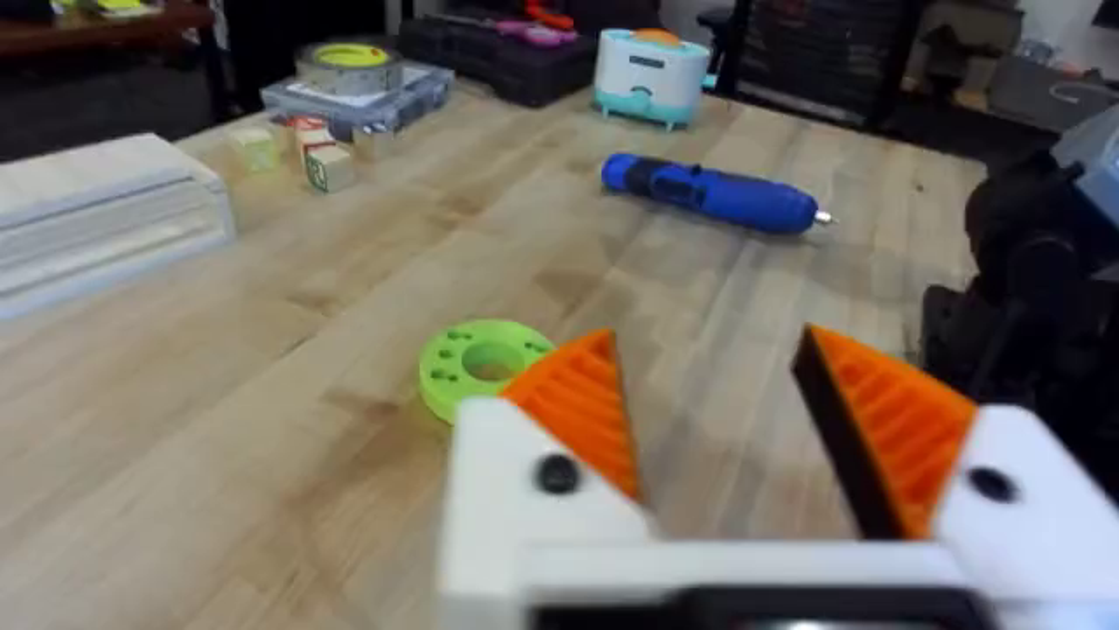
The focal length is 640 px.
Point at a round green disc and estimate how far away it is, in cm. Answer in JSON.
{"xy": [483, 350], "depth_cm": 40.6}
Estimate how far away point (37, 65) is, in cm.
299.5
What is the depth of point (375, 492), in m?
0.331
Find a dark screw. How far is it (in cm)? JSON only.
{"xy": [556, 471], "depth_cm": 11.2}
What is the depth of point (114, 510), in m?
0.307
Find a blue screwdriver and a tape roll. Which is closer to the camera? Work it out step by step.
Blue screwdriver: at (759, 203), depth ~ 57.9 cm
Tape roll: at (347, 69), depth ~ 66.7 cm
Comparison: 57.9 < 66.7
Closer: blue screwdriver
